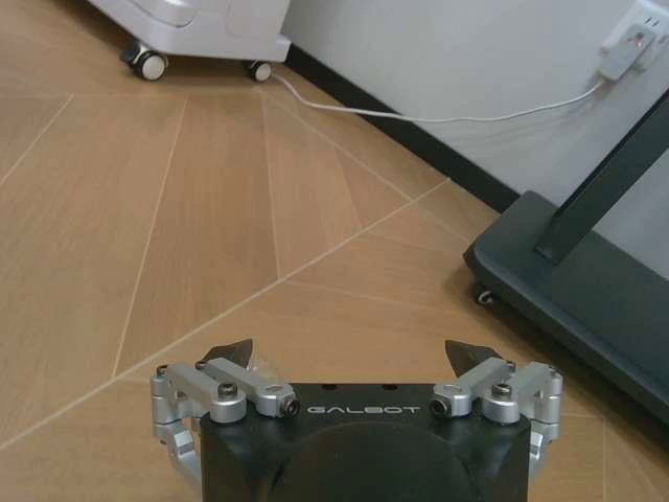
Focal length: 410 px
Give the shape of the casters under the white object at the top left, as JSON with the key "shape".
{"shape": "round"}
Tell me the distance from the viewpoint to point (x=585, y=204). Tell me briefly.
Somewhere near 55.6 centimetres.
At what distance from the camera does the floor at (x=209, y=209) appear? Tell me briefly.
Somewhere near 50.3 centimetres.
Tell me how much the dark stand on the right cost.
I can't tell the stand's price from a photo.
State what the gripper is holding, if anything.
The gripper isn't holding anything; its fingers are open and empty.
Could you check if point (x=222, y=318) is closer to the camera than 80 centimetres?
Yes
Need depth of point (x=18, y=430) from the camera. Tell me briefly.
Depth: 26.0 centimetres.
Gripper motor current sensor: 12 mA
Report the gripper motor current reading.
The gripper motor current reads 12 mA.
